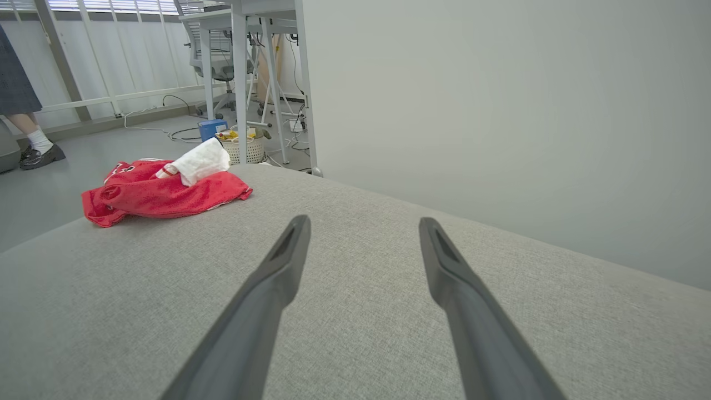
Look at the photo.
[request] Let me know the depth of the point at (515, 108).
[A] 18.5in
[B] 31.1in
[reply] [A]
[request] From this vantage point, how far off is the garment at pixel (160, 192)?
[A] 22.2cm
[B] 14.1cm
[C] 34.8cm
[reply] [C]
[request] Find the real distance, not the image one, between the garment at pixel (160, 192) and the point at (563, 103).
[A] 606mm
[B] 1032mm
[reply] [A]
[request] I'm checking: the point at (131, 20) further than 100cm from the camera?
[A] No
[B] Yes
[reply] [B]
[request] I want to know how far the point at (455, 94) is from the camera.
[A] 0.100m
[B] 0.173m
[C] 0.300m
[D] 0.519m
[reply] [D]
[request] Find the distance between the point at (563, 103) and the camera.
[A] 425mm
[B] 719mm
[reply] [A]
